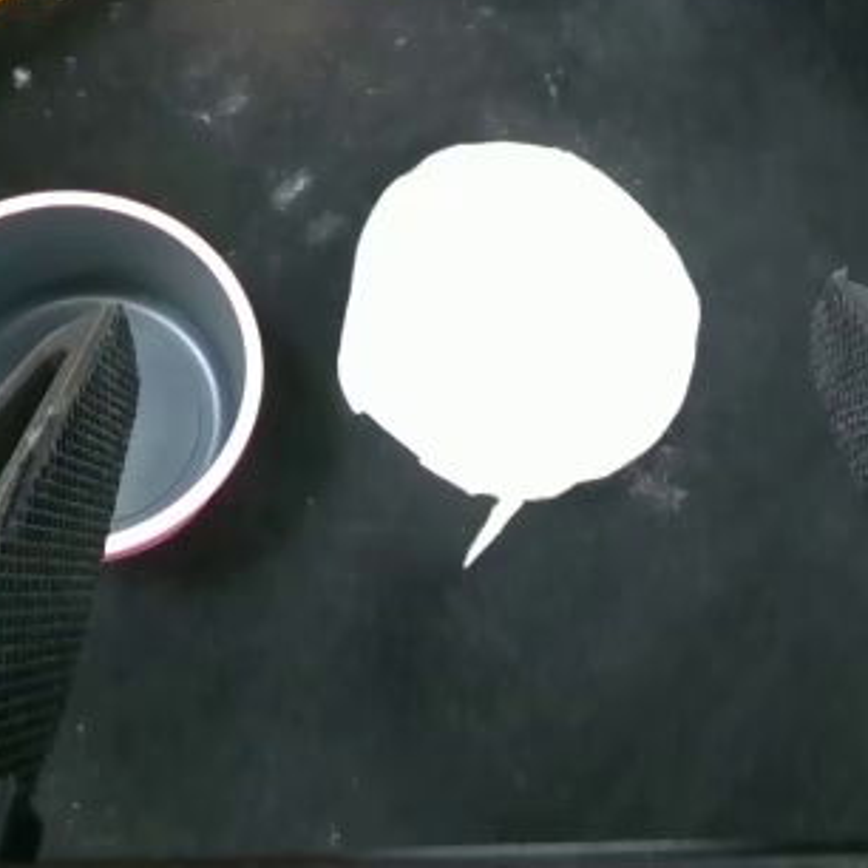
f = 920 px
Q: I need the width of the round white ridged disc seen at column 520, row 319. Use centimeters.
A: About 10.3 centimeters.
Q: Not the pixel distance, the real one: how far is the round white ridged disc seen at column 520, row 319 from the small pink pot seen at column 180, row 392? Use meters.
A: About 0.100 meters.
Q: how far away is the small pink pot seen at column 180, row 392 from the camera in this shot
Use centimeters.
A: About 26.4 centimeters.
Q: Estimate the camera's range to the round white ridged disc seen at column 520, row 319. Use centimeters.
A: About 26.0 centimeters.
